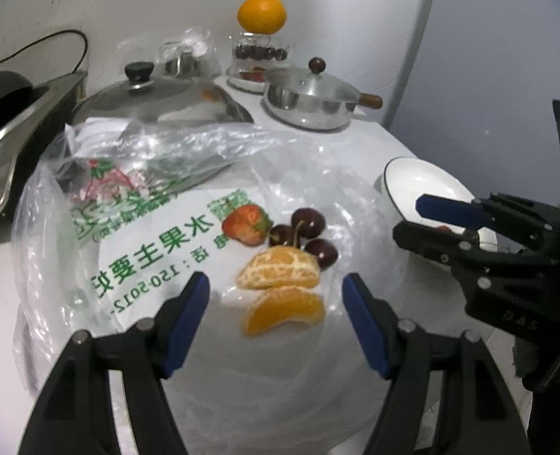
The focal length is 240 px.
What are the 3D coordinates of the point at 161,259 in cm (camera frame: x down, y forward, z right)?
(2.7, 17.7, -9.5)

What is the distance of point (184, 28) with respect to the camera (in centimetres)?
37.5

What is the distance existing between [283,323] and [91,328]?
14.4 cm

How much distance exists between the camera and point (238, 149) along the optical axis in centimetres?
20.1

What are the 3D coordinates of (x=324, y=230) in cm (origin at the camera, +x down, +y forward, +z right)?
(0.3, 20.2, 3.7)

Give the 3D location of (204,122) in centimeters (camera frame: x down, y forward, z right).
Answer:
(-12.9, 27.0, -9.3)

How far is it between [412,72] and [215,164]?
563mm

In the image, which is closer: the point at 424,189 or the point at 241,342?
the point at 241,342

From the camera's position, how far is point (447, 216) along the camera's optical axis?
14.4cm

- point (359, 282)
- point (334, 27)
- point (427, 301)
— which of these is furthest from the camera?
point (334, 27)

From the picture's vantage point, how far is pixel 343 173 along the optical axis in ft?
0.707

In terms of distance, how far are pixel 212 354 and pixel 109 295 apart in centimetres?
9.1

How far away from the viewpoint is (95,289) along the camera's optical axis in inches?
5.73

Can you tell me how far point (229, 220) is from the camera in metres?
0.192

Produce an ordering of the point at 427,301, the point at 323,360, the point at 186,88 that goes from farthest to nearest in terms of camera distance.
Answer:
the point at 186,88 > the point at 427,301 > the point at 323,360

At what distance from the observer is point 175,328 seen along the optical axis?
0.244 feet

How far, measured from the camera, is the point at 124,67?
0.380 meters

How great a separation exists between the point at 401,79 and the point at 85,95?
998 mm

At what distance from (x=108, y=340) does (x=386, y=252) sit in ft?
0.657

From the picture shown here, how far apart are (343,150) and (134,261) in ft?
0.994

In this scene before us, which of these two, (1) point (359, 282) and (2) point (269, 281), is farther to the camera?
(2) point (269, 281)

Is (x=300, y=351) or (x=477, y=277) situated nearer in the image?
(x=477, y=277)

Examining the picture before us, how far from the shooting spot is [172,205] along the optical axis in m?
0.215
